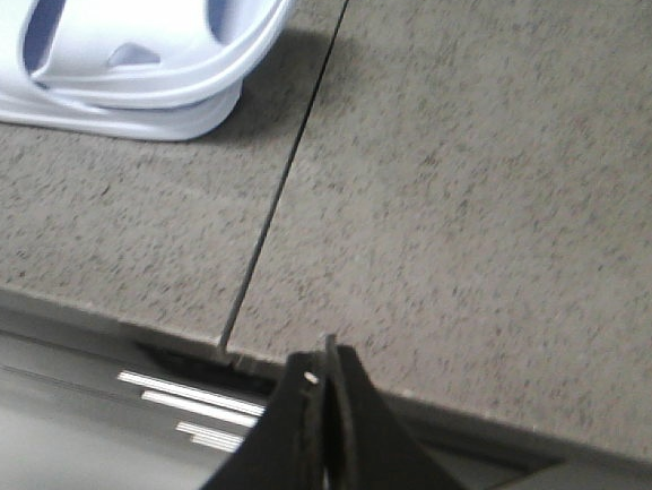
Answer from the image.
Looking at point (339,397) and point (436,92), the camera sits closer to point (339,397).
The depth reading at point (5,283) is 0.306 m.
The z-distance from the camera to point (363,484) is 0.069 m.
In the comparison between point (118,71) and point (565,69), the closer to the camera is point (118,71).
